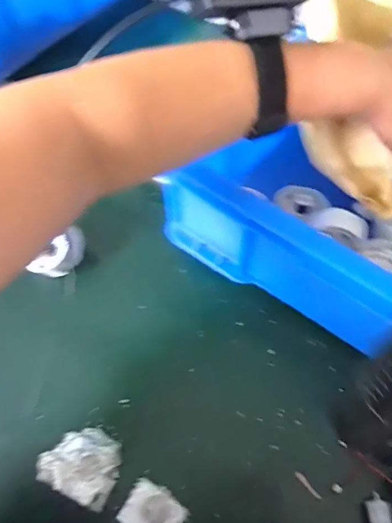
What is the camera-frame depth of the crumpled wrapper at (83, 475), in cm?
37.3
